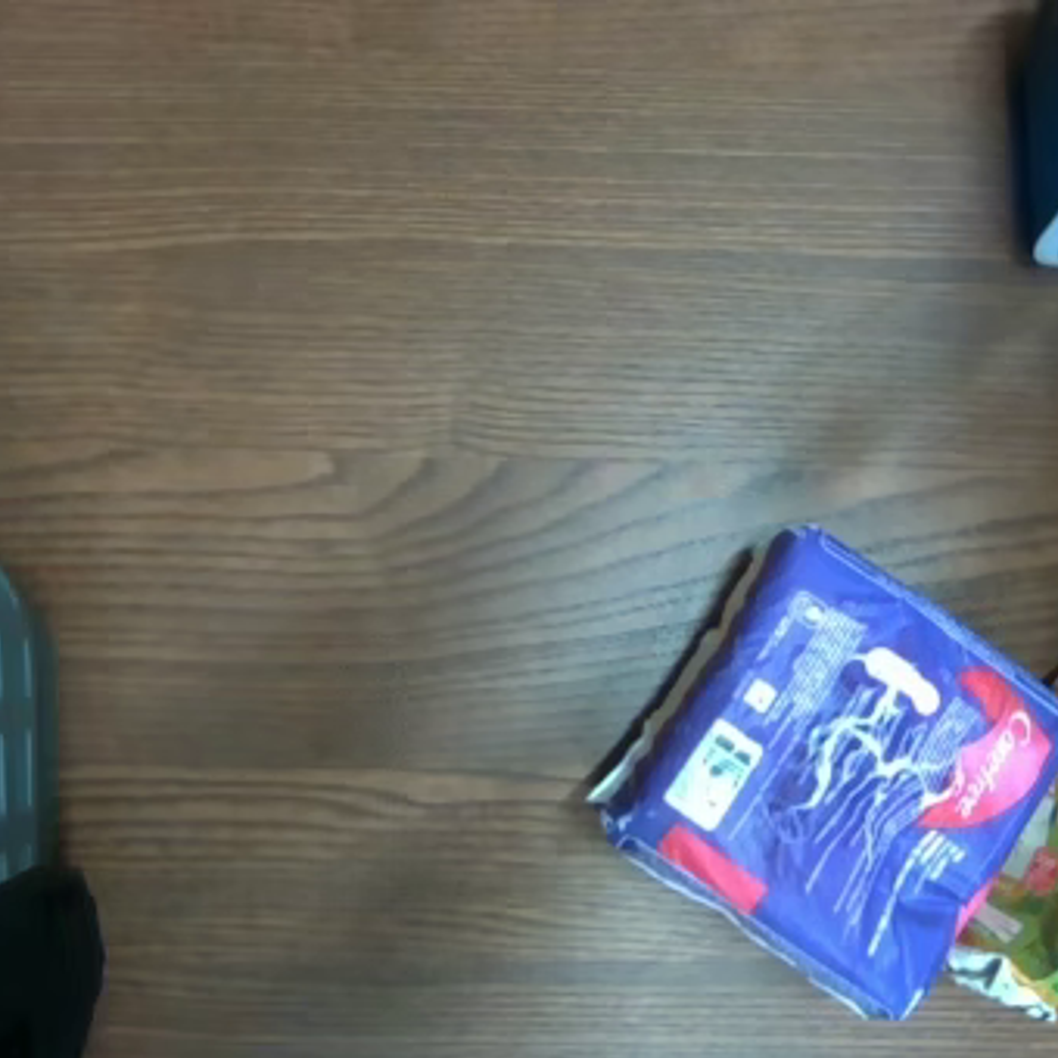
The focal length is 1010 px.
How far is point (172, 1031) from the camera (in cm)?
37.5
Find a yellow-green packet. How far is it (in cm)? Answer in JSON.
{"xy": [1031, 950], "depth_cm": 34.1}
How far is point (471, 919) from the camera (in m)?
0.385
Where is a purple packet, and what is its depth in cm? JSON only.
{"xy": [816, 795], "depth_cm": 33.6}
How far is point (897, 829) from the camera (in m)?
0.337
